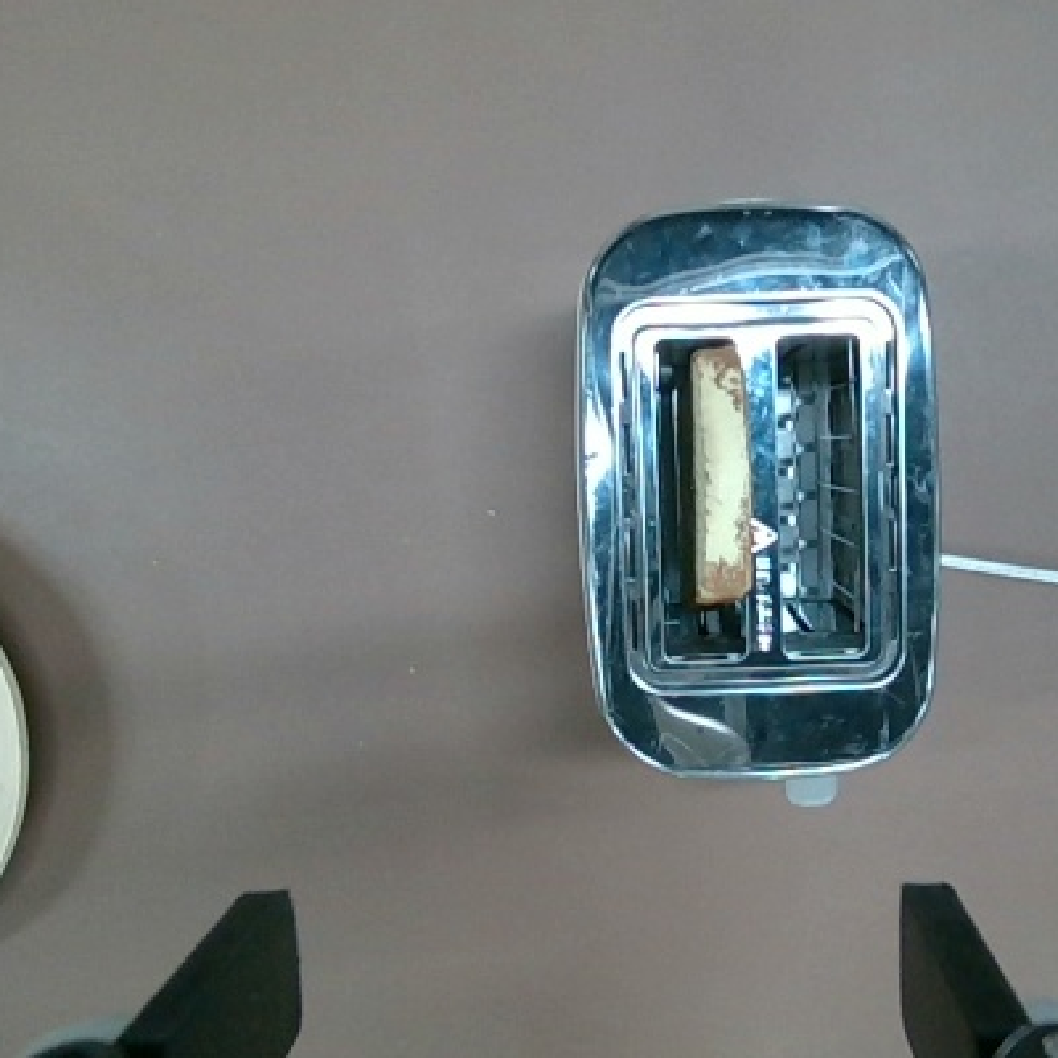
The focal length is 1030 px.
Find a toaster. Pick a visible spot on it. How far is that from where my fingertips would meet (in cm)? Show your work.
Where the fingertips would meet: at (600, 906), depth ≈ 16.4 cm
Toaster: at (757, 398), depth ≈ 43.8 cm
Ahead = object depth - fingertip depth = 43.8 - 16.4 = 27.4 cm
Right of the fingertips ≈ 4.9 cm
Down from the fingertips ≈ -11.8 cm
Straight-line distance = √(ahead² + right² + down²) = √(27.4² + 4.9² + (-11.8)²) = 30.2 cm
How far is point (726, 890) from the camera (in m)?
0.641
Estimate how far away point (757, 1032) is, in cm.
64.9
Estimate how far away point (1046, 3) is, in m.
0.595
